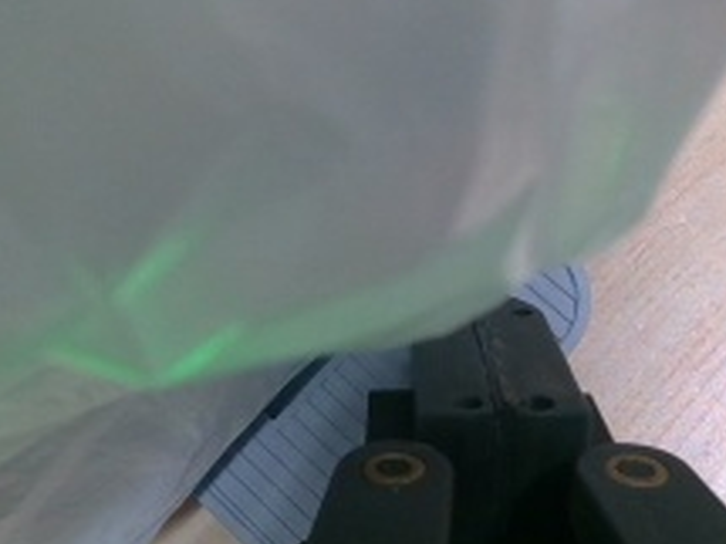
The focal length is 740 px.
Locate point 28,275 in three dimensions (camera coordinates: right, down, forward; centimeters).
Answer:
(-4.6, 0.1, 10.6)

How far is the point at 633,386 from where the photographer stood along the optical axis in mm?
115

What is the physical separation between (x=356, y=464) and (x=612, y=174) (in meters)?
0.081

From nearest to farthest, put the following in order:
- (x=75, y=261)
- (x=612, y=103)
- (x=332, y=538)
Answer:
(x=332, y=538) < (x=75, y=261) < (x=612, y=103)

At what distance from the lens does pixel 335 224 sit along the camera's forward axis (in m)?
0.111

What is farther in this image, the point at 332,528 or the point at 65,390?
the point at 65,390

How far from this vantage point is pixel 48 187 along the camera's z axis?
10.7 centimetres

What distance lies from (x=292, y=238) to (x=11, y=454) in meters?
0.054

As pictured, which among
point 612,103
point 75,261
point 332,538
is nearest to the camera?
point 332,538

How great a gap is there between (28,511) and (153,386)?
1.45 inches

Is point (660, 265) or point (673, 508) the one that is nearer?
point (673, 508)

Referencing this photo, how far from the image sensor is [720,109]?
0.131m

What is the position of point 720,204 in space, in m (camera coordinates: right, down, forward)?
(0.062, -0.012, 0.124)

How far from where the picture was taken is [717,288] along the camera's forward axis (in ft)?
0.390

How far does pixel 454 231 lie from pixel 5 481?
3.35 inches

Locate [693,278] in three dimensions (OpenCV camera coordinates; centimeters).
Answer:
(5.6, 0.1, 12.0)

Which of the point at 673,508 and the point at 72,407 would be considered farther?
the point at 72,407

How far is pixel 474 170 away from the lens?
112 millimetres

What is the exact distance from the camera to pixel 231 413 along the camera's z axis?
0.353 ft

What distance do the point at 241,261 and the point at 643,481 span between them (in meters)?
0.066

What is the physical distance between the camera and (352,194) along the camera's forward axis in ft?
0.366

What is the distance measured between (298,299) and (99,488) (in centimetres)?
4.9

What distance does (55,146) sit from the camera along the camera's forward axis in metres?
0.116
